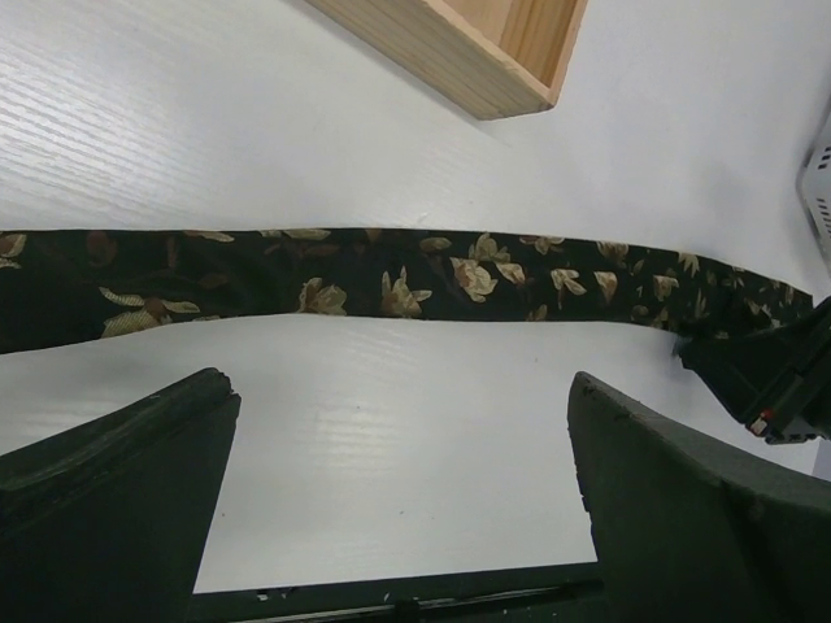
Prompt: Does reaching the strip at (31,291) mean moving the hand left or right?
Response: left

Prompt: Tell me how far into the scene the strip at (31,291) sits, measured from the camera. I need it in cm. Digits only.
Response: 17.7

